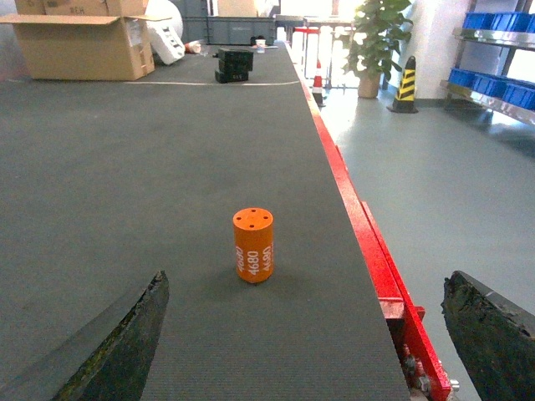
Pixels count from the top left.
fingertips to the orange cap at column 252, row 244 along approach axis:
22 cm
left/right shift for the orange cap at column 252, row 244:
left: 3 cm
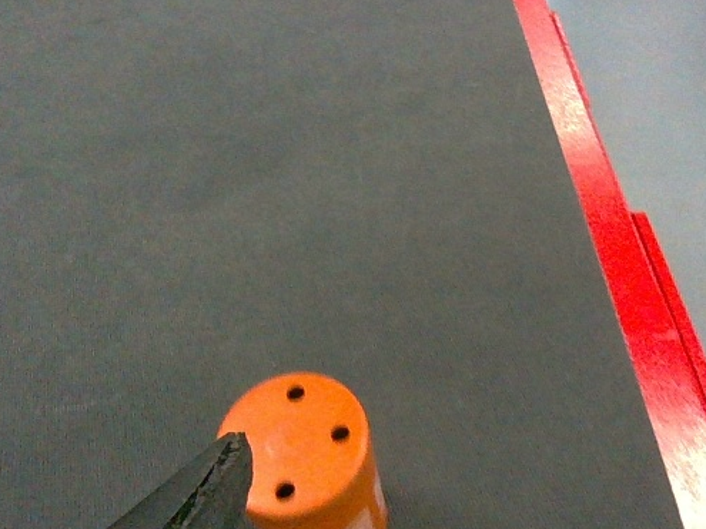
fingertips to the orange cap at column 307, row 474 along approach axis:
4 cm
left/right shift for the orange cap at column 307, row 474:
left: 4 cm
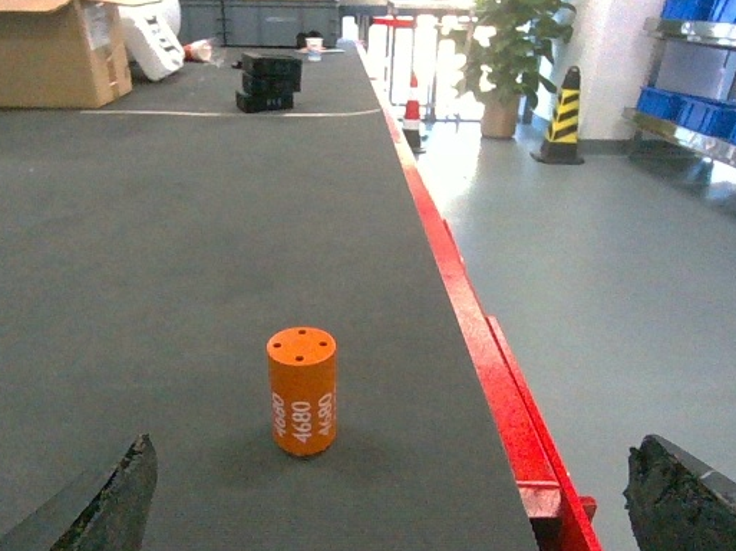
fingertips to the orange cap at column 302, row 393 along approach axis:
21 cm
left/right shift for the orange cap at column 302, row 393:
left: 3 cm
